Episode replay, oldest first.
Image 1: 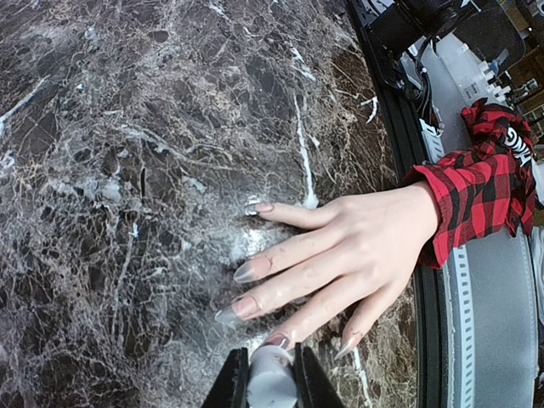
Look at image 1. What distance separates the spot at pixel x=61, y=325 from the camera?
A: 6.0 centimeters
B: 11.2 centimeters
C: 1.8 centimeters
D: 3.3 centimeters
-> B
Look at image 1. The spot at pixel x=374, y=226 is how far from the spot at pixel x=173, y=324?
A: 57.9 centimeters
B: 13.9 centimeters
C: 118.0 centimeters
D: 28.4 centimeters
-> B
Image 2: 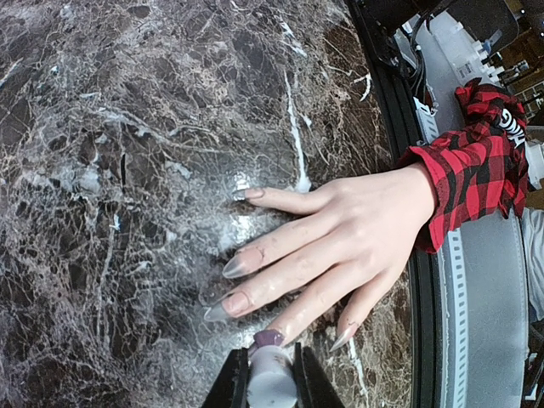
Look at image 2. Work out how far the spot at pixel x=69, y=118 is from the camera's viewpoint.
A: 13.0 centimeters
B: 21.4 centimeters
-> A
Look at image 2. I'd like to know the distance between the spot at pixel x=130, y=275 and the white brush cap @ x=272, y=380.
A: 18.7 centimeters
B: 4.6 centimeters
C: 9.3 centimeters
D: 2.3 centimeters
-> C
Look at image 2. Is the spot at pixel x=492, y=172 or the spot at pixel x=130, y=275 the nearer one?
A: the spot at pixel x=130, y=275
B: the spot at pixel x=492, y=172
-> A
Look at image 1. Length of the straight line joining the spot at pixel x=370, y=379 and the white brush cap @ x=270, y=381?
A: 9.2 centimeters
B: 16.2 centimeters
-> B
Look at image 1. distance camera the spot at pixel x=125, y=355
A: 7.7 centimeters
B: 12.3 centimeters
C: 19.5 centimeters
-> B
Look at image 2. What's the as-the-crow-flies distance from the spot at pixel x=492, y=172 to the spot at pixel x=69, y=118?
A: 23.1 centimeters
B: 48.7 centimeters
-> B
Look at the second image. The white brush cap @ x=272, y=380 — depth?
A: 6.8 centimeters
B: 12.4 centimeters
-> A
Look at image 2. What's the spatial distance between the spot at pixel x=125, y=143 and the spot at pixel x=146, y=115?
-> 2.1 centimeters.
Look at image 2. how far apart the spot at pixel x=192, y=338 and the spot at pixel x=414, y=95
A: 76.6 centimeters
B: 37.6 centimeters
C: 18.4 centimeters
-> B
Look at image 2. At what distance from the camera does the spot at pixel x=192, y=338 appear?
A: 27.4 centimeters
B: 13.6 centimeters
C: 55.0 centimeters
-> B
